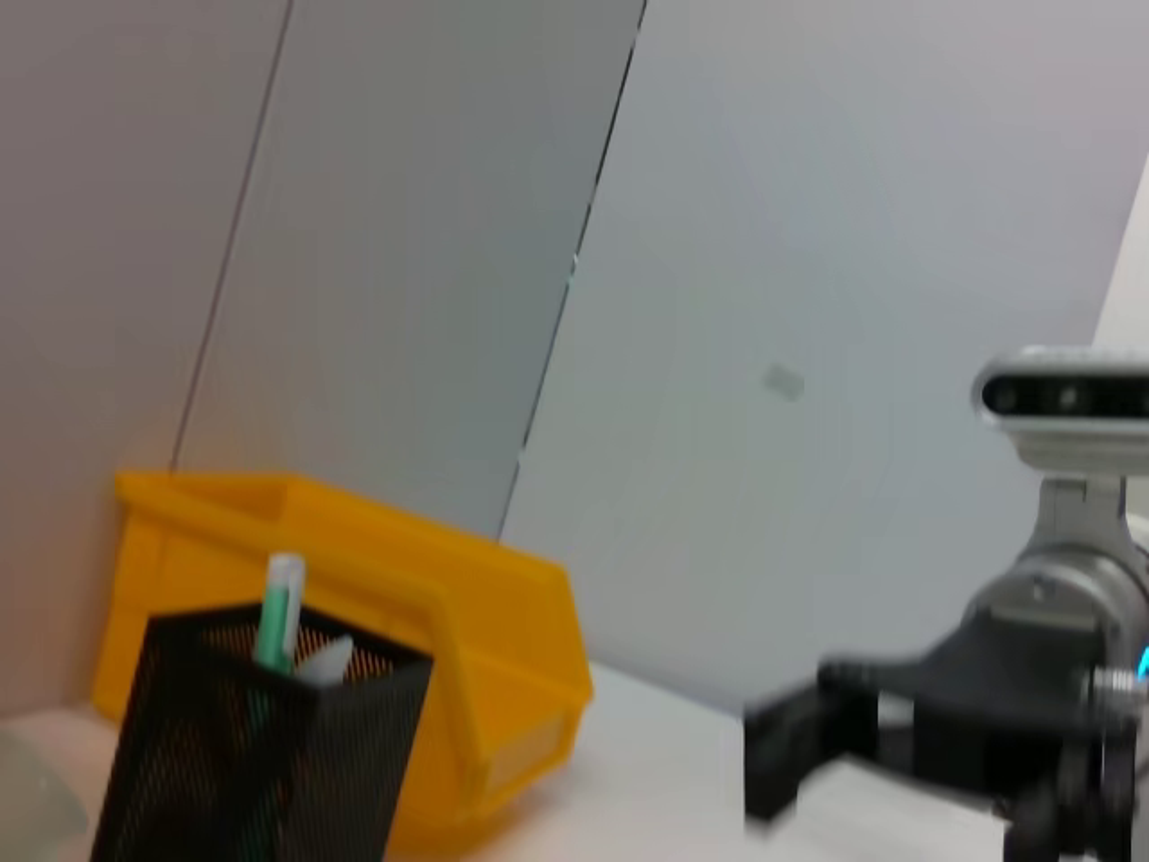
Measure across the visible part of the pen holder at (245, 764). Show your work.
Real size: about 9.5 cm
Edges: (127, 717), (400, 783)
Size in pixels = sqrt((400 - 127)^2 + (783 - 717)^2) = 281 px
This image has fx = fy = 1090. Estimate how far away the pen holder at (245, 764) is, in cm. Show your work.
Distance = focal length * real size / size in pixels = 1090 * 9.5 / 281 = 36.9 cm
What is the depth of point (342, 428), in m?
0.678
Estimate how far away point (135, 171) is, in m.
0.487
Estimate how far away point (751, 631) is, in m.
0.857
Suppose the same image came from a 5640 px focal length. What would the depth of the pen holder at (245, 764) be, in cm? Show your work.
Distance = focal length * real size / size in pixels = 5640 * 9.5 / 281 = 190.7 cm
